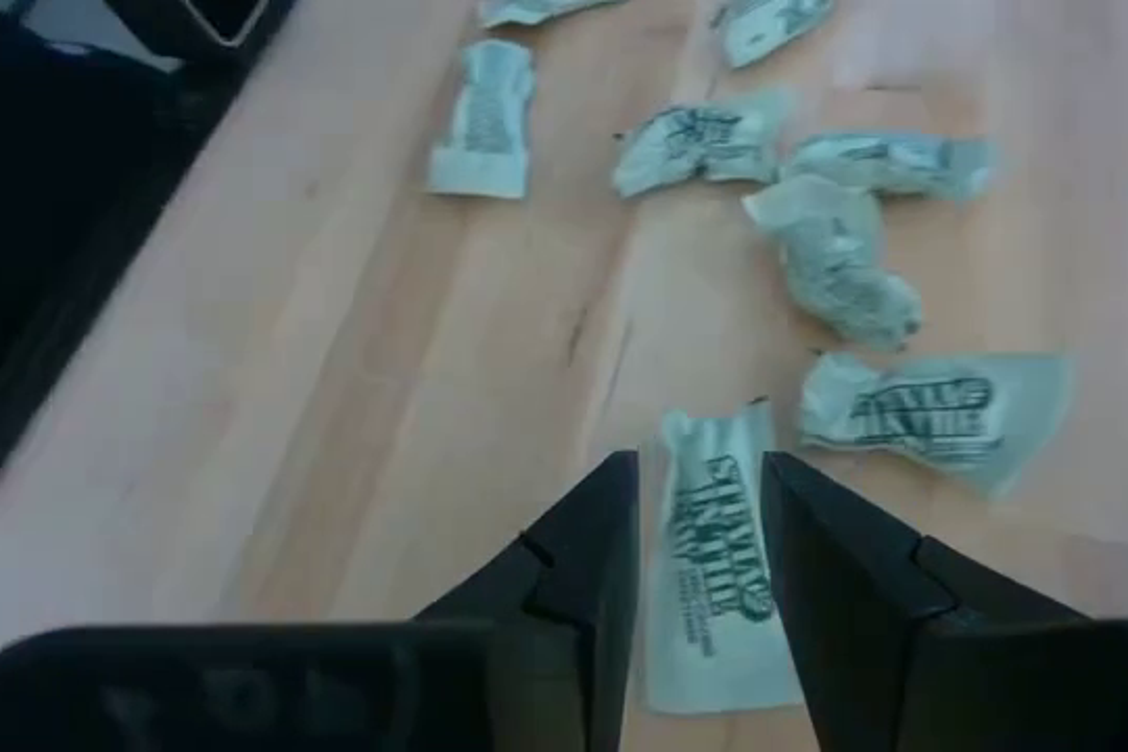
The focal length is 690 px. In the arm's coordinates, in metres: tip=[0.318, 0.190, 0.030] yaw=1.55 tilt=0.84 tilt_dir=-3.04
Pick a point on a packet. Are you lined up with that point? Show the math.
Packet: pixel (717, 646)
Spot straight below the gripper: (723, 535)
Offset right in the image ≈ -0.002 m
Offset up in the image ≈ -0.021 m
Image right, in the arm's axes = (cos(yaw), sin(yaw)) = (cos(1.55), sin(1.55)) = (0.021, 1.000)
Image up, in the arm's axes = (-sin(yaw), cos(yaw)) = (-1.000, 0.021)
Move = offset right · image right + offset up · image up = -0.002 · (0.021, 1.000) + (-0.021) · (-1.000, 0.021) = (0.021, -0.002) m
Goal = tip + move = (0.318, 0.190) + (0.021, -0.002) = (0.339, 0.188) m
Length of the move = √(0.021² + (-0.002)²) = 0.021 m
Lined up (within 0.02 m)? 0.021 ≥ 0.02, so no
